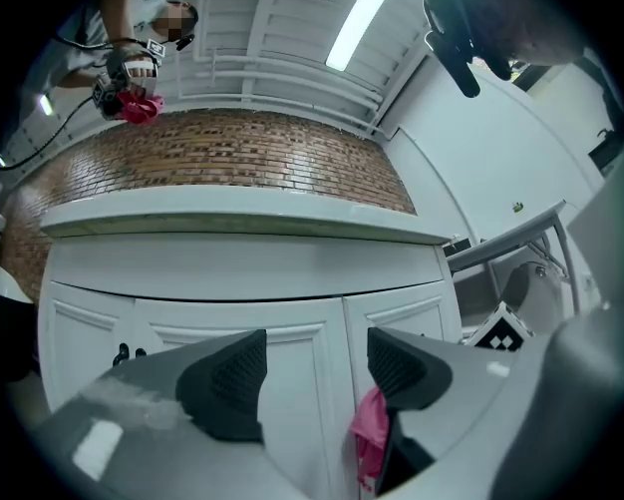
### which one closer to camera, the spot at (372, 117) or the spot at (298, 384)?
The spot at (298, 384).

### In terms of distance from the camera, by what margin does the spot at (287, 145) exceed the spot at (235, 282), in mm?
About 831 millimetres.

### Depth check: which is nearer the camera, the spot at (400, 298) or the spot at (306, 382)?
The spot at (306, 382).

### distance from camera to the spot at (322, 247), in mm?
About 229 millimetres.

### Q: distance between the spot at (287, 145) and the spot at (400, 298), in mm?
About 1222 millimetres.

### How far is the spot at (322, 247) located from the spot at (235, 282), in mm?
About 132 millimetres.

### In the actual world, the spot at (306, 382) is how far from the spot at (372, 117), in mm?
About 2301 millimetres.

